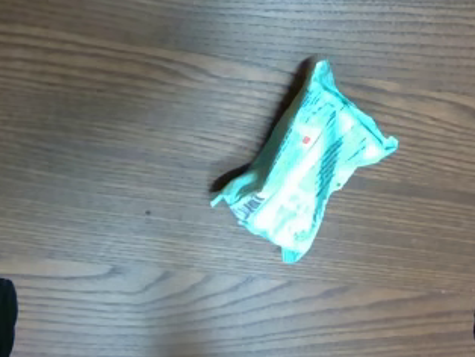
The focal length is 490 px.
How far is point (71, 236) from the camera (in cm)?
34.6
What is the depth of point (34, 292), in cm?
35.5
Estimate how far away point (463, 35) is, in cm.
33.9
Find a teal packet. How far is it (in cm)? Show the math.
Position in the image: (327, 139)
Edge pixels: (256, 233), (355, 106)
Size in pixels = sqrt((355 - 256)^2 + (233 - 106)^2) = 161 px
Actual size: about 11.0 cm
Depth = focal length * actual size / size in pixels = 490 * 11.0 / 161 = 33.5 cm
